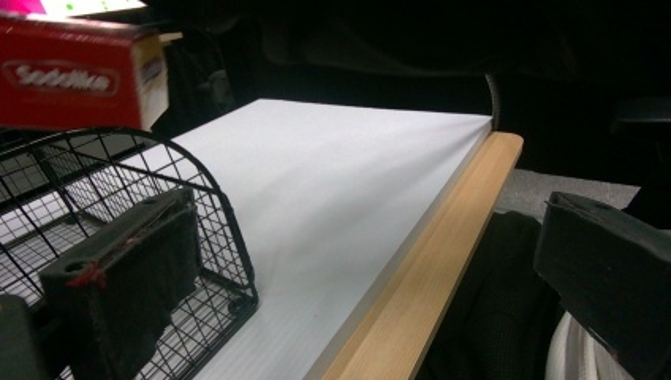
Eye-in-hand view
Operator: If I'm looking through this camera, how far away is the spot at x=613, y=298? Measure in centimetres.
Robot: 6.8 cm.
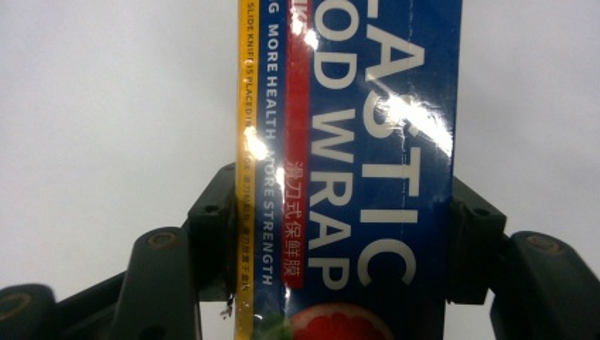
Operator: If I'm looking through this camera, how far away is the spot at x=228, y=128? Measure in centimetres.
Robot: 17.9 cm.
